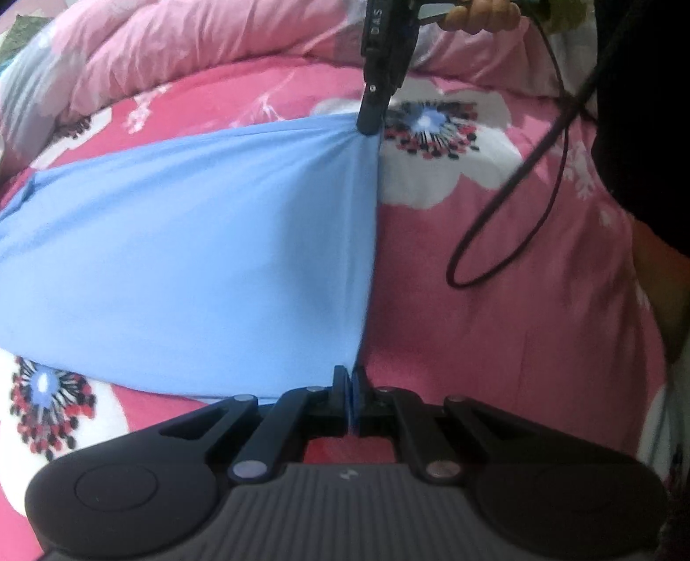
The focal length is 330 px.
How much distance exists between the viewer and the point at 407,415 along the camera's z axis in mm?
84

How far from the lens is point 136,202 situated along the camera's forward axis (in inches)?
9.56

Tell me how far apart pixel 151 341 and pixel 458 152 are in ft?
0.998

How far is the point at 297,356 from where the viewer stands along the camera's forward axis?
0.182 metres

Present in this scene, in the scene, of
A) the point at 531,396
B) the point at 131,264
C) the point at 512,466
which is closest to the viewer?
the point at 512,466

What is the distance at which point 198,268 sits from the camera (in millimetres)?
212

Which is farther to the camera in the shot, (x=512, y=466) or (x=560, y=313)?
(x=560, y=313)

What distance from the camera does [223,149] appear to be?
0.257 metres

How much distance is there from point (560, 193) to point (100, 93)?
0.638 metres

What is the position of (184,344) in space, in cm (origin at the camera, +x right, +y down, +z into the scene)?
(-10.2, 4.0, 18.8)

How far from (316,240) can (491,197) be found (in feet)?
0.520

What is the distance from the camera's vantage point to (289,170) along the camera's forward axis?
24.2 cm

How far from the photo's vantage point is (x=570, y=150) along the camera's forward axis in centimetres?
30.1

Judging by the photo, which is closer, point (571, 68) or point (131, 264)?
point (131, 264)

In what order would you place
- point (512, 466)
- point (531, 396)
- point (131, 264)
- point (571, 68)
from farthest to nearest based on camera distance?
point (571, 68) > point (131, 264) > point (531, 396) > point (512, 466)

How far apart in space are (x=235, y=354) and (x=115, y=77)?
476 millimetres

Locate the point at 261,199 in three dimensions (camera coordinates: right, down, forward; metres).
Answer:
(-0.060, -0.060, 0.230)

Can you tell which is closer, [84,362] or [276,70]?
[84,362]

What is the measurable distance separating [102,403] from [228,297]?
4.84 inches

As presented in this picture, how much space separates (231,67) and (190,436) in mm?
452

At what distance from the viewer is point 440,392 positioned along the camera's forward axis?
0.597ft

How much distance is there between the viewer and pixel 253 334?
18.9cm

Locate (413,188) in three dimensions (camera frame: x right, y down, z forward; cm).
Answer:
(5.7, -7.6, 26.1)
